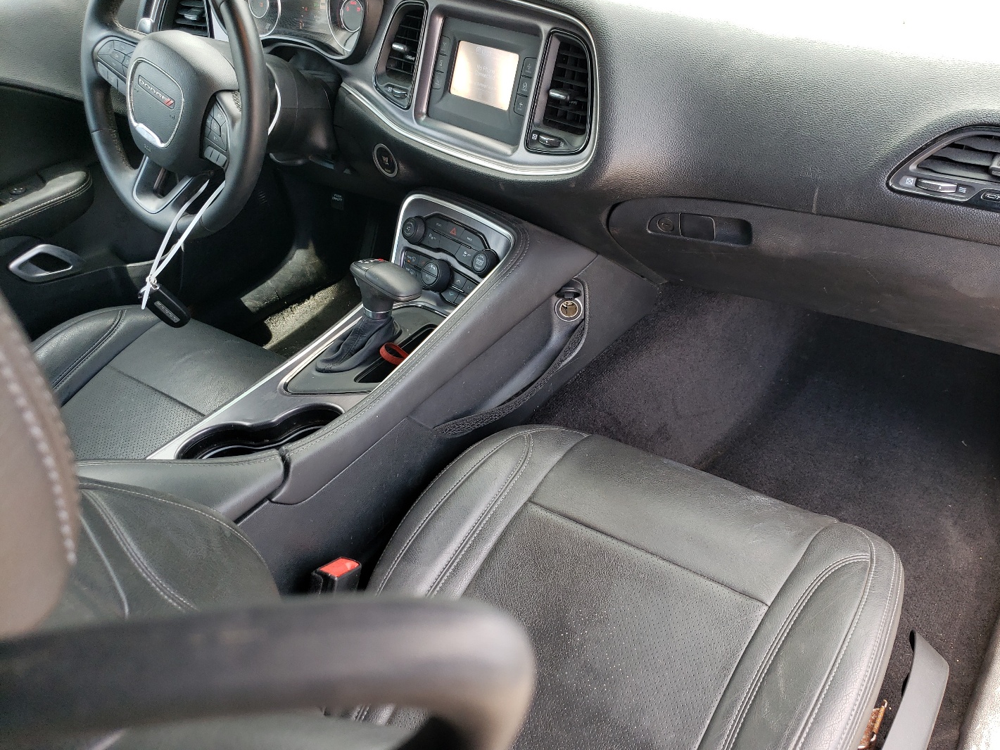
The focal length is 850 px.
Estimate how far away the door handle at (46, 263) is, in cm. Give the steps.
Opposite edges: (13, 273), (76, 254)
Real size ≈ 10.9 cm
Apparent size = √((76 − 13)² + (273 − 254)²) = 66 px
Depth = focal length × real size / apparent size = 850 × 10.9 / 66 = 140.4 cm
